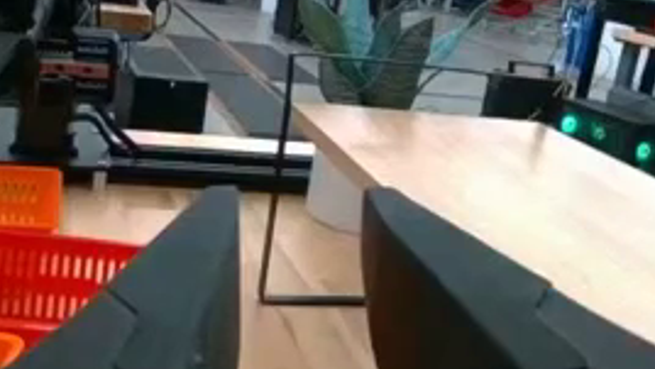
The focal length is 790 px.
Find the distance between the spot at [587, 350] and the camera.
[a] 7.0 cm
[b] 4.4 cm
[a]
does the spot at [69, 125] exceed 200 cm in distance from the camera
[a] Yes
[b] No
[b]
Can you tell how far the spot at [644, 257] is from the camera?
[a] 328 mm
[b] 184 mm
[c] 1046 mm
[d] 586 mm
[d]
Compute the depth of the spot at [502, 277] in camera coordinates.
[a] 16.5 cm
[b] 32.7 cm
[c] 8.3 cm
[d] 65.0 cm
[c]
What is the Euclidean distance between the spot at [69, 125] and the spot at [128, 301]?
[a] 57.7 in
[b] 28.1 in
[b]
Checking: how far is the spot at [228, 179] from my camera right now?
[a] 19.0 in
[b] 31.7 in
[b]
